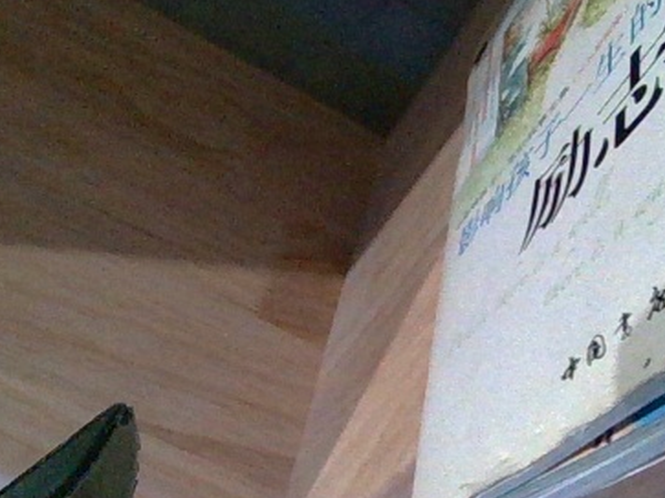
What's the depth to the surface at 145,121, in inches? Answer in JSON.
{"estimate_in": 16.1}
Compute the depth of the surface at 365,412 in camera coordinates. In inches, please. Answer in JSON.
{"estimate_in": 10.2}
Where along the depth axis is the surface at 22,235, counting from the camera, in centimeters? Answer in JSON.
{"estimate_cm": 32.4}
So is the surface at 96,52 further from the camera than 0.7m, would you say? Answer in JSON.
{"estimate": false}
